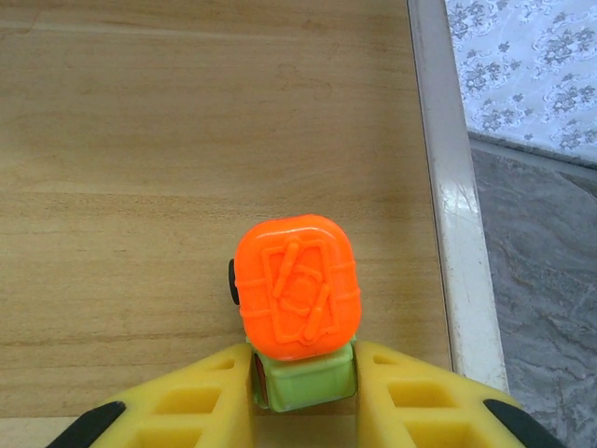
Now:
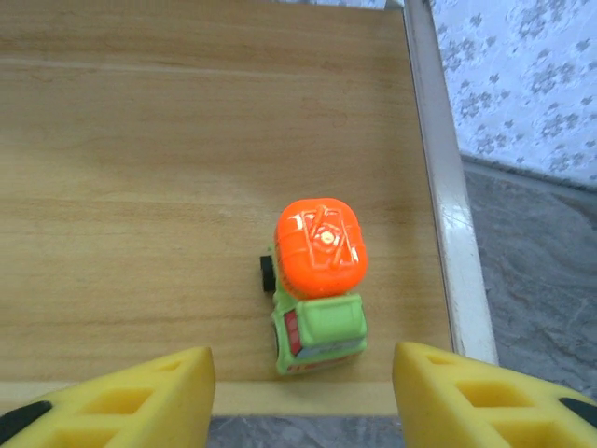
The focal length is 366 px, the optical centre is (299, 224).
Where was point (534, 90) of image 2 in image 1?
[548, 59]
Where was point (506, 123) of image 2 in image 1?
[514, 97]
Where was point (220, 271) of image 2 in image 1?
[172, 278]
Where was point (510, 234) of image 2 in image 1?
[515, 216]
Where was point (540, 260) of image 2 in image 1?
[546, 244]
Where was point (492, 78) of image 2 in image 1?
[501, 47]
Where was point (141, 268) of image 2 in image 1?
[75, 275]
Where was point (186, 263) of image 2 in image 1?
[130, 269]
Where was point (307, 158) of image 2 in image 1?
[281, 138]
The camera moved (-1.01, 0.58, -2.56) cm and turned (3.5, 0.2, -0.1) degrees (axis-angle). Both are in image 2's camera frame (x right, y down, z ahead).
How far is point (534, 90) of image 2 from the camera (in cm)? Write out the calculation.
In image 1: (548, 59)
Lens distortion: small
Without the rotation = (548, 59) rotated by (-3.5, -0.2, 0.1) degrees = (540, 86)
Shift in x = 540 - 534 = 6 px, too small to triangulate
Depth by eye ~ 44.9 cm
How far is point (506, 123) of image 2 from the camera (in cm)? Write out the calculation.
In image 1: (514, 97)
Lens distortion: small
Without the rotation = (514, 97) rotated by (-3.5, -0.2, 0.1) degrees = (508, 122)
Shift in x = 508 - 506 = 2 px, too small to triangulate
Depth by eye ~ 50.5 cm
